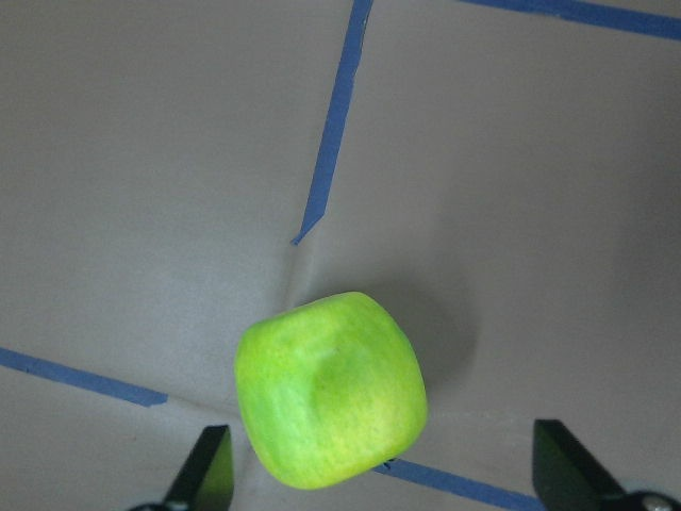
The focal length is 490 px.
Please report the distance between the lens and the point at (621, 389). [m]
0.238 m
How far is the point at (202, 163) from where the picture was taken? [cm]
25.9 cm
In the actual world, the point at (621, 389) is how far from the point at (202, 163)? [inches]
9.3 in
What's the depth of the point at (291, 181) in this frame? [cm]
25.3 cm
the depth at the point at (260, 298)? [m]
0.258 m
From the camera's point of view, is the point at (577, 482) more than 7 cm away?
yes
